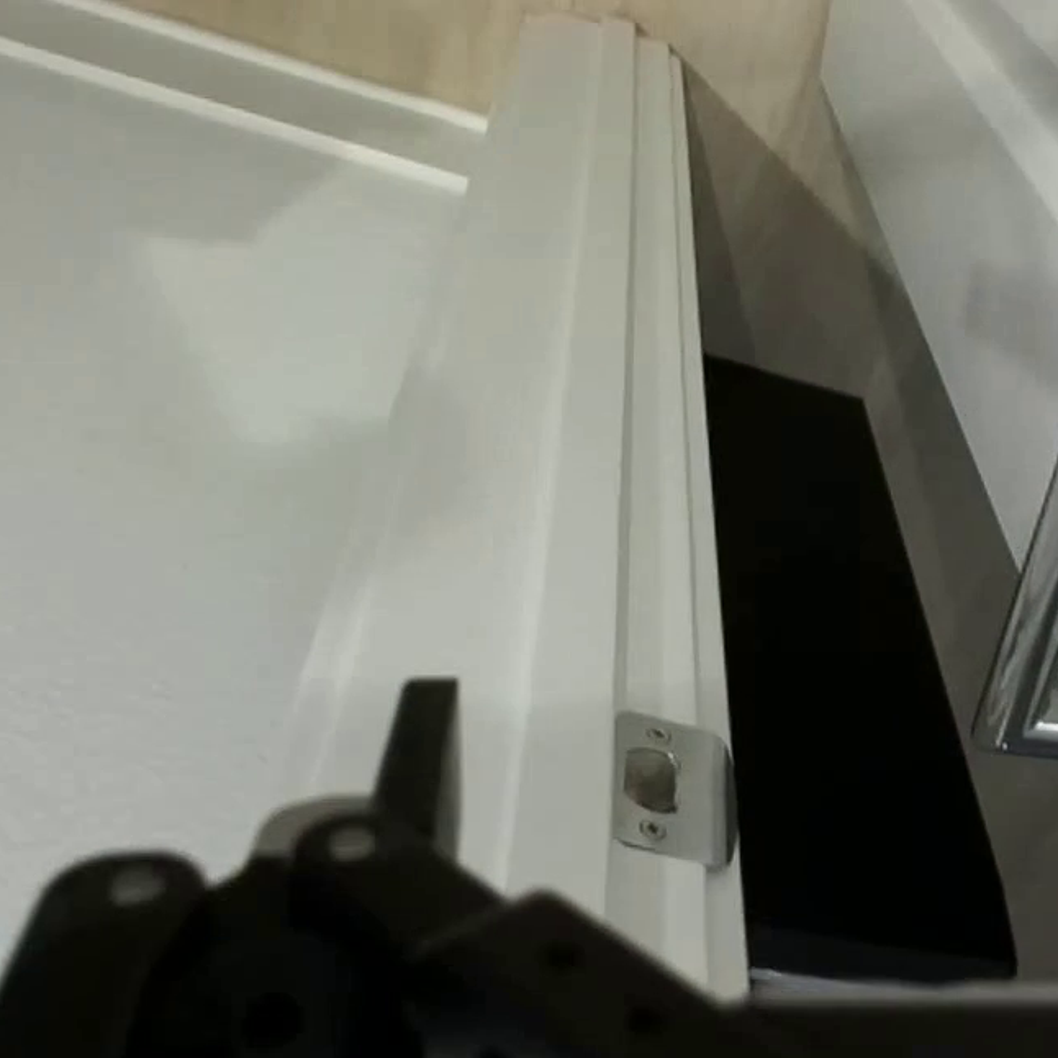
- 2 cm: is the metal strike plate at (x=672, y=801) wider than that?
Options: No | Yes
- Yes
